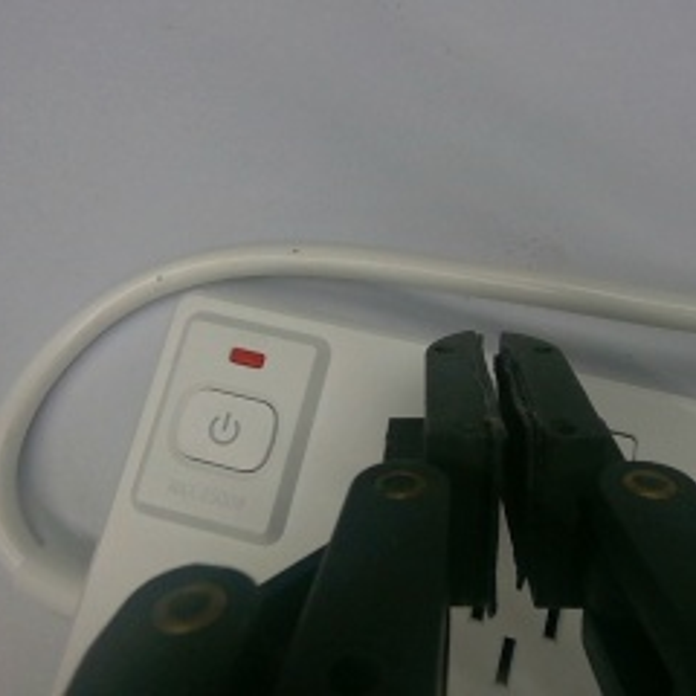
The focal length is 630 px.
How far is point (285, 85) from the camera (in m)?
0.16
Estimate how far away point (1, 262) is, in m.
0.15
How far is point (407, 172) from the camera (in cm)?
15.2
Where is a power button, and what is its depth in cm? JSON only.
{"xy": [227, 421], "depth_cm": 11.5}
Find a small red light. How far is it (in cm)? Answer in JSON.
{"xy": [247, 358], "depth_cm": 11.7}
